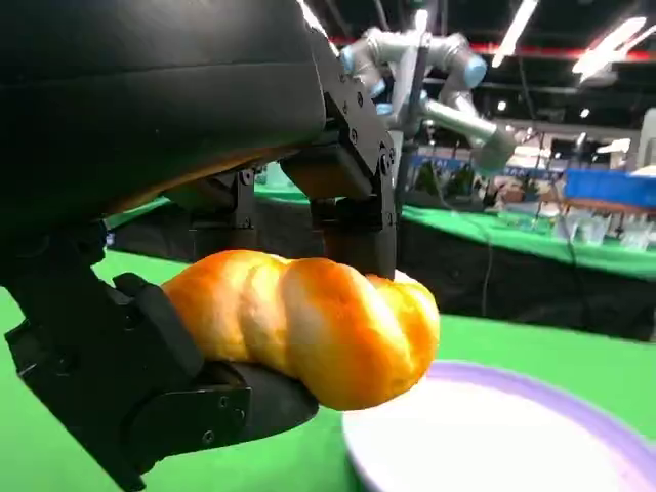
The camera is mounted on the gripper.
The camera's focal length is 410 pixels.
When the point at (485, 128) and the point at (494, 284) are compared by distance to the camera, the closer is the point at (494, 284).
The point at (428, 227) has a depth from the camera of 97.4 cm.
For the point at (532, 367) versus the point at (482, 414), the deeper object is the point at (532, 367).
